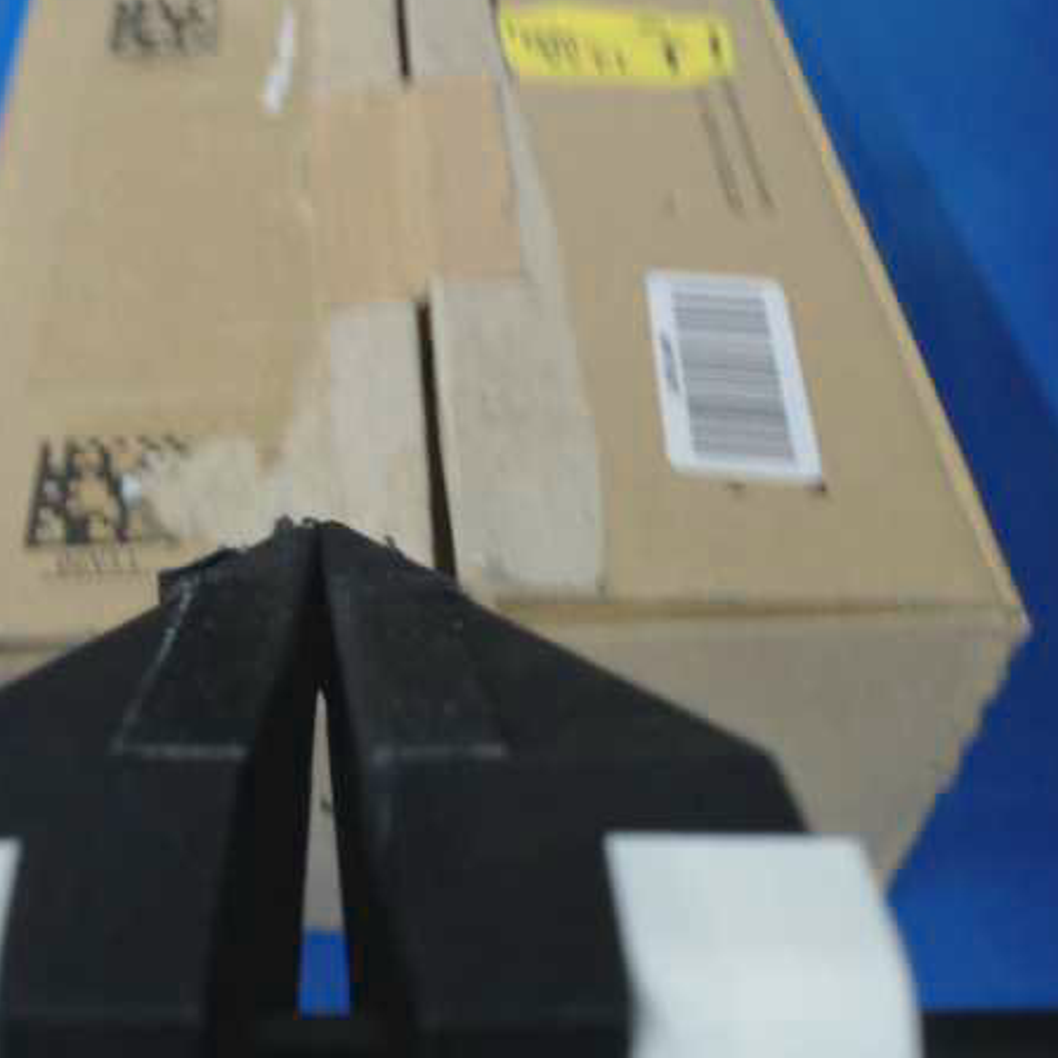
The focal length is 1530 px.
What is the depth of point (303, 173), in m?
0.38
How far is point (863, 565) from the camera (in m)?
0.28
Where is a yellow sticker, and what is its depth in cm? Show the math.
Position in the image: (553, 41)
Opposite edges: (503, 39), (734, 50)
Size in the image = sqrt((734 - 503)^2 + (50 - 39)^2) = 231 px
Physical size ≈ 6.2 cm
Distance from the camera = focal length * physical size / size in the image = 1530 * 6.2 / 231 = 41.1 cm
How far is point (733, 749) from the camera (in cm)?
9.8
